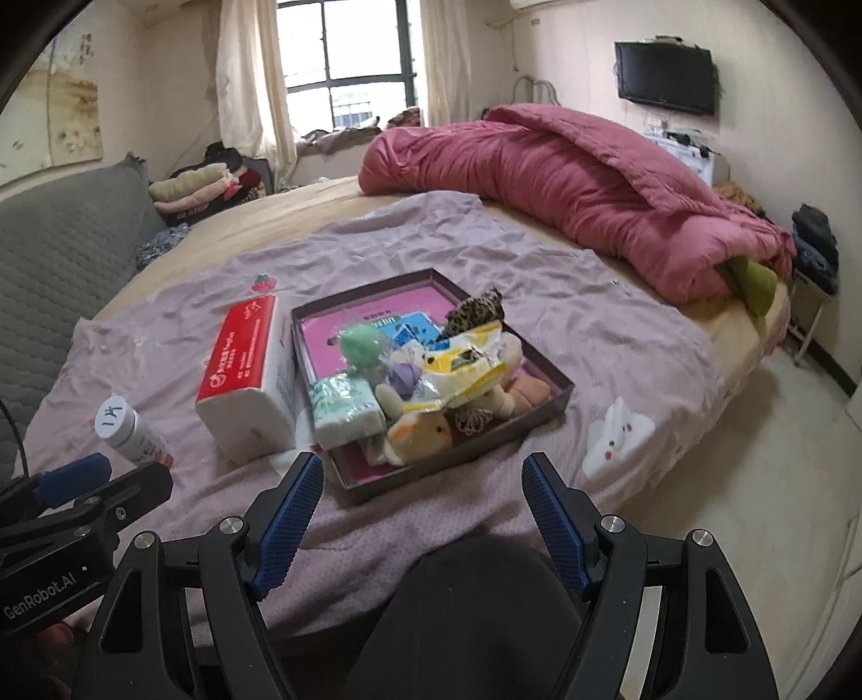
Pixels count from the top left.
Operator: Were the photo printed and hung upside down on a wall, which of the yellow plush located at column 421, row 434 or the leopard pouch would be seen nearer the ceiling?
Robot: The yellow plush.
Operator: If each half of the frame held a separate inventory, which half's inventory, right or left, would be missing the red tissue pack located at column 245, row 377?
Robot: Right.
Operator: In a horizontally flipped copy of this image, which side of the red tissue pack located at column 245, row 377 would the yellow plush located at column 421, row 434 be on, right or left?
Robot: Left.
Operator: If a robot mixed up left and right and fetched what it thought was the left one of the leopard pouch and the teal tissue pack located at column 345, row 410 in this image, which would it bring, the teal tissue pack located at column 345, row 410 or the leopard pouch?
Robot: The leopard pouch.
